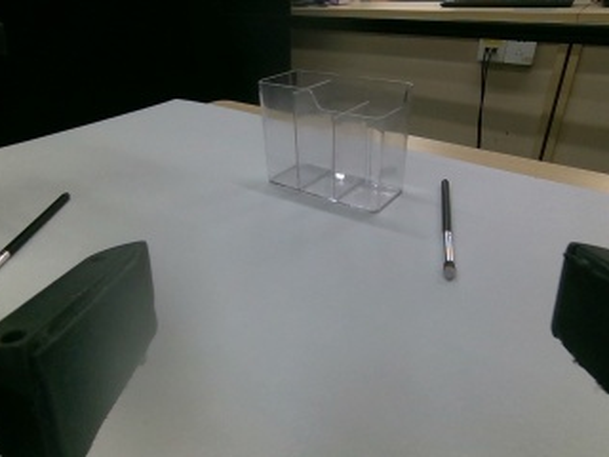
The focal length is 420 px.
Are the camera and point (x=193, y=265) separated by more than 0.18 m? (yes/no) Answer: yes
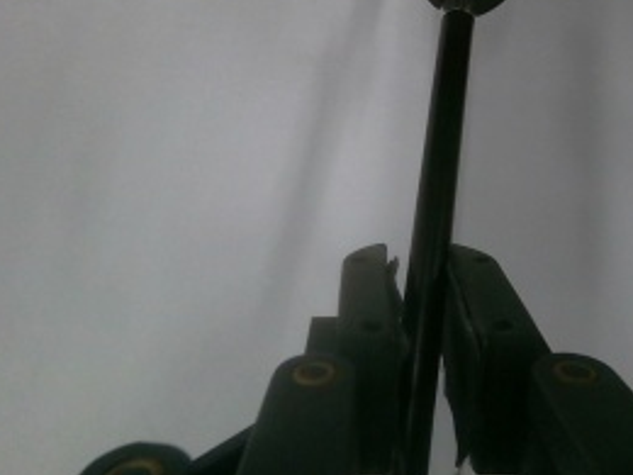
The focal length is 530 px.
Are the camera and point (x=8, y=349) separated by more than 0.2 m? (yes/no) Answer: no
